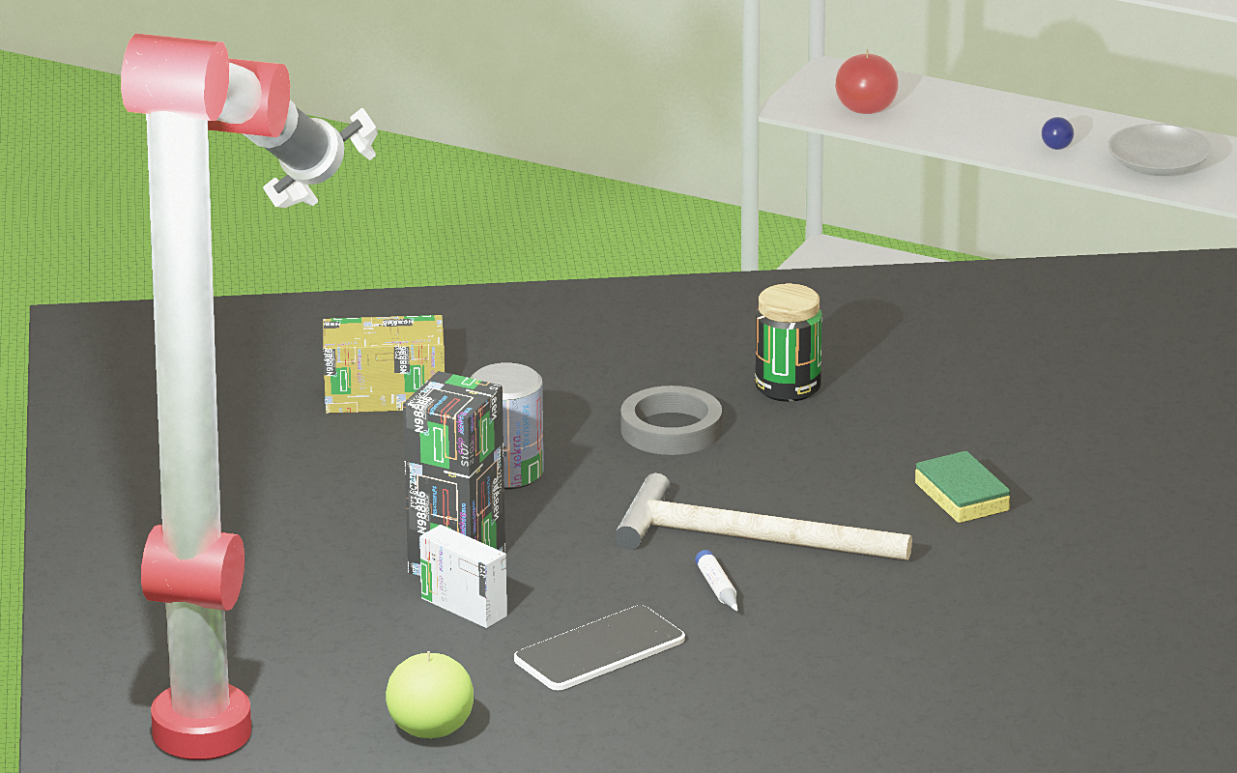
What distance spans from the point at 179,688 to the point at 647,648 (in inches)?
18.23

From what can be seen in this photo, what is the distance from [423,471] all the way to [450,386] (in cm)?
8.7

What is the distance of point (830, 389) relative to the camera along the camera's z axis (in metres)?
5.312

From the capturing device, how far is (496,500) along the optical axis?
4.969 m

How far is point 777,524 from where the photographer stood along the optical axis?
5.020m

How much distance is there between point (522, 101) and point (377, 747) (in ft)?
10.599

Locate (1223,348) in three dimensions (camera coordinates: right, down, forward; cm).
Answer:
(64.2, -4.1, 538.8)

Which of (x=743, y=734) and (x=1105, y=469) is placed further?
(x=1105, y=469)

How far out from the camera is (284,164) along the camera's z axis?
192.53 inches

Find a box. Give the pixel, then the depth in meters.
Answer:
(454, 462), 4.899 meters

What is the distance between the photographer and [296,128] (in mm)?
4814

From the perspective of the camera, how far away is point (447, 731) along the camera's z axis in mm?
4700

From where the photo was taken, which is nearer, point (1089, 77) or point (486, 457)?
point (486, 457)

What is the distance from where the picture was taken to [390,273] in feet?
24.788

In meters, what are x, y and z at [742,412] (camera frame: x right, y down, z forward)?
(0.129, 0.027, 5.271)

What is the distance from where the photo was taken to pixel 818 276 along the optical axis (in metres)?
5.539

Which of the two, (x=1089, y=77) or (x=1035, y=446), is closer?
(x=1035, y=446)

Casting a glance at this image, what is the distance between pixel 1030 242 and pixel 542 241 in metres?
0.734
